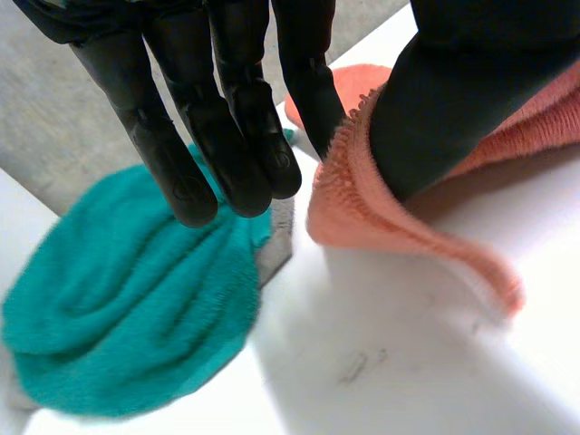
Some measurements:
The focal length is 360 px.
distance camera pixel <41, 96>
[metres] Pixel <41, 96> sits about 0.558 metres away.
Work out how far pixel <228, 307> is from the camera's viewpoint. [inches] About 9.2 inches.
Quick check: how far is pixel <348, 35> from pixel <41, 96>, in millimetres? Just about 545 millimetres.
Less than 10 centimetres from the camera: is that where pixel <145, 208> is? no
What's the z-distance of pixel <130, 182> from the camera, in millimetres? About 330 millimetres from the camera.
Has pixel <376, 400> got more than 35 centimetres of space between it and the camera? no
